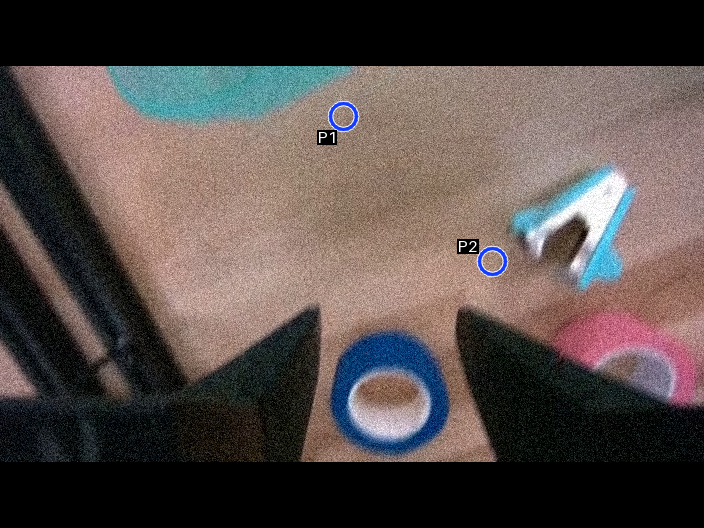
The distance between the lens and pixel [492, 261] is 7.4 inches.
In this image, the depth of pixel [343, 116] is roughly 6.8 inches.
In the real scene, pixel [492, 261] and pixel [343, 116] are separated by 4.2 inches, point to point.
